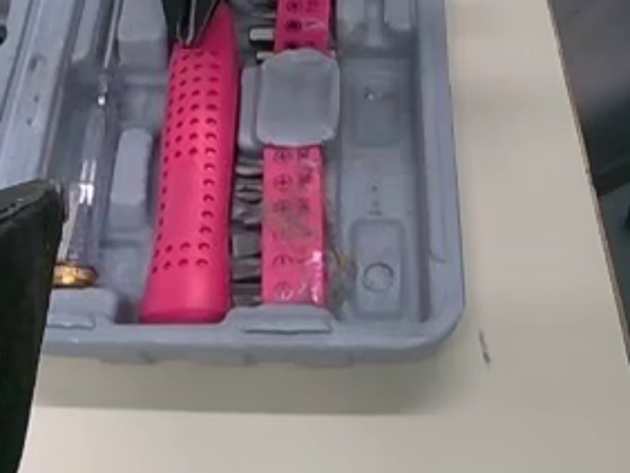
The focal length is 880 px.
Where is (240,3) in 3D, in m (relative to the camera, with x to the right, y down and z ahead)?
(-0.024, -0.074, 0.272)

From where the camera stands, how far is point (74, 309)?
0.721 feet

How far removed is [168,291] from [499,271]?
8.7 centimetres

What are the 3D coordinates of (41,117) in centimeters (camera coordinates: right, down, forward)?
(-7.7, -3.4, 24.3)

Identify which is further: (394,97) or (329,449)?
(394,97)

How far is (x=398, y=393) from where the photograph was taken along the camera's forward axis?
225 millimetres

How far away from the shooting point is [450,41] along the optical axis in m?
0.275

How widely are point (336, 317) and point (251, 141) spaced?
0.055 m

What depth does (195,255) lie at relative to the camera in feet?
0.735

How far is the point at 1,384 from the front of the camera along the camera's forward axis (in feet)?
0.265

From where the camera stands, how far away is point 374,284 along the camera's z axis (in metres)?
0.231

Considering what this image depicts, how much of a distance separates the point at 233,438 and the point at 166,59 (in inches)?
4.46

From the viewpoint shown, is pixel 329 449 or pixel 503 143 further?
pixel 503 143

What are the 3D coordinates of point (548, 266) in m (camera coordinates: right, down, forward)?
(0.062, 0.008, 0.239)

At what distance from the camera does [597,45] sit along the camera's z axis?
0.414 m

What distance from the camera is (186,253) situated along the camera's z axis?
224mm

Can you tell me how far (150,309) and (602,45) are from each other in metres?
0.283

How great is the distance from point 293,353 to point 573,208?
8.9 centimetres

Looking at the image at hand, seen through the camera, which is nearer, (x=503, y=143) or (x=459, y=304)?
(x=459, y=304)

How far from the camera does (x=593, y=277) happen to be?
9.35 inches

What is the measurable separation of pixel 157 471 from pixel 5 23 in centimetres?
15.1
